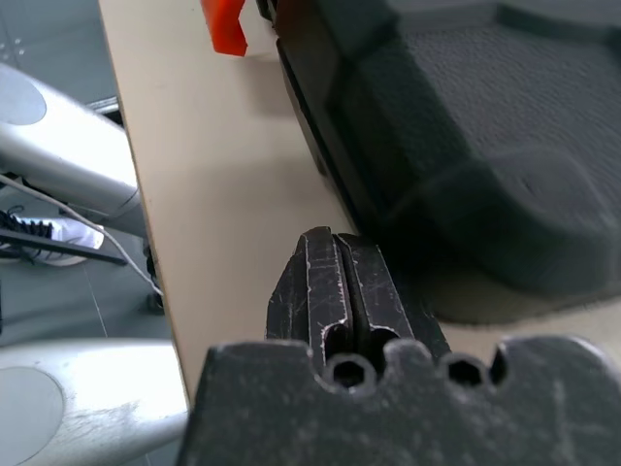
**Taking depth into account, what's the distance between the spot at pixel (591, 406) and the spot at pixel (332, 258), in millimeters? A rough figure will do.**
44

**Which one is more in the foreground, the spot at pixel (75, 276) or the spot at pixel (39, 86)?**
spot at pixel (39, 86)

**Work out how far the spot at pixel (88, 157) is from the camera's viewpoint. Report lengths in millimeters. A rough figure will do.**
330

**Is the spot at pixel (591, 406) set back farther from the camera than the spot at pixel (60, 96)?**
no

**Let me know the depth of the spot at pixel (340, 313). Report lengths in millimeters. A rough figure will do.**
63

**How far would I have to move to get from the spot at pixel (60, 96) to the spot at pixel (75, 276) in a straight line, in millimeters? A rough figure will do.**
734

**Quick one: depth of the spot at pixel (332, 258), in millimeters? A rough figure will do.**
75

